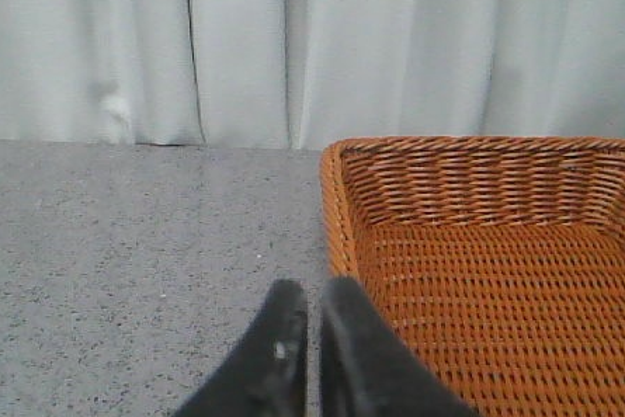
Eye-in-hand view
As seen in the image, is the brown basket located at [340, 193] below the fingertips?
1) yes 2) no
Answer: 2
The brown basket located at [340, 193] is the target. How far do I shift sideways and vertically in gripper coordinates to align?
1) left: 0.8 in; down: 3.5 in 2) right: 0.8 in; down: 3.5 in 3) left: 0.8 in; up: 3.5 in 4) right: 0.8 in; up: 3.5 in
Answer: 2
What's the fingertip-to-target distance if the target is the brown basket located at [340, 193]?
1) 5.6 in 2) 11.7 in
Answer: 2
